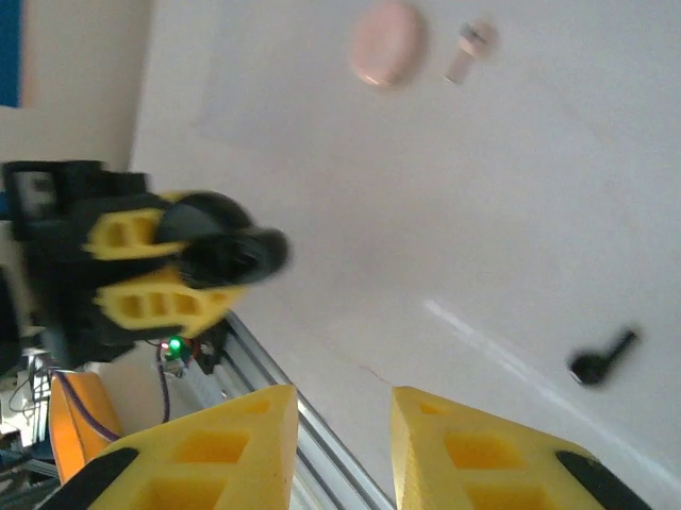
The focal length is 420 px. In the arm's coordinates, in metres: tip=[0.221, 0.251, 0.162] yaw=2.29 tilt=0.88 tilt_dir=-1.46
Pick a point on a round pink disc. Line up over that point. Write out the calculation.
Round pink disc: pixel (386, 45)
Where the gripper would land: (562, 324)
Error right in the picture ~ -0.090 m
Error up in the picture ~ 0.156 m
Picture right, in the arm's axes = (cos(yaw), sin(yaw)) = (cos(2.29), sin(2.29)) = (-0.659, 0.752)
Picture up, in the arm's axes = (-sin(yaw), cos(yaw)) = (-0.752, -0.659)
Move = error right * picture right + error up * picture up = -0.090 * (-0.659, 0.752) + 0.156 * (-0.752, -0.659) = (-0.058, -0.170) m
Target = tip + move = (0.221, 0.251) + (-0.058, -0.170) = (0.163, 0.081) m
Length of the move = sqrt((-0.058)**2 + (-0.170)**2) = 0.180 m
Lined up before moving (within 0.02 m)? 0.180 >= 0.02, so no
